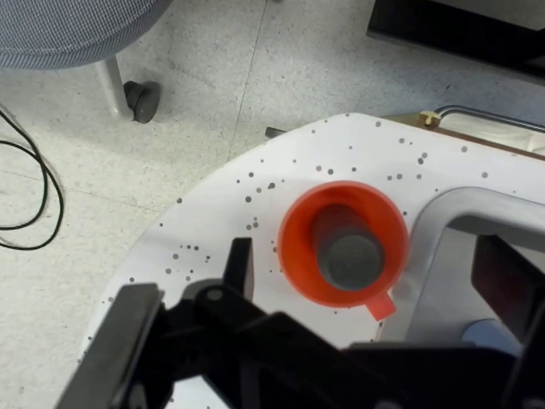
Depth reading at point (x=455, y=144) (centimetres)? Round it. About 21 cm
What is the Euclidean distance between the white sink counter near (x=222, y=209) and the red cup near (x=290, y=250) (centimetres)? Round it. About 6 cm
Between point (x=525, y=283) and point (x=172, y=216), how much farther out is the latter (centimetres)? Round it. About 11 cm
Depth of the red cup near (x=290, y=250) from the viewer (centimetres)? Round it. About 18 cm
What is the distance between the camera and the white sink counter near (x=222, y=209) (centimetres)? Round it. About 22 cm
